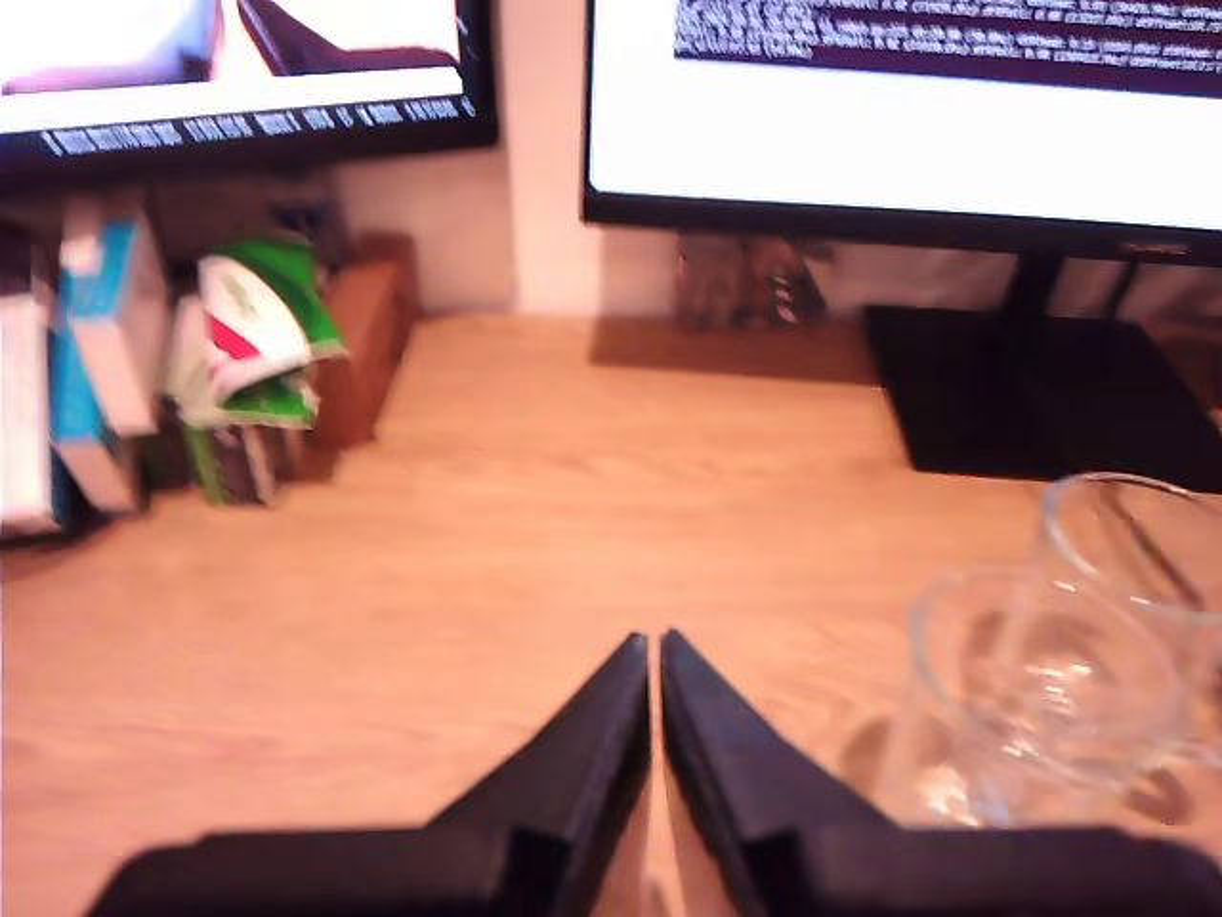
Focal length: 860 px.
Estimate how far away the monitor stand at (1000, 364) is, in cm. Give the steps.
Physical span ≈ 18.8 cm
Opposite edges: (874, 356), (1179, 377)
Apparent span = √((1179 − 874)² + (377 − 356)²) = 306 px
Depth = focal length × physical span / apparent span = 860 × 18.8 / 306 = 52.8 cm
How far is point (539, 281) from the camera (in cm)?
56.6
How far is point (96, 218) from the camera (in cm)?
40.3
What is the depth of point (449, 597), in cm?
36.8
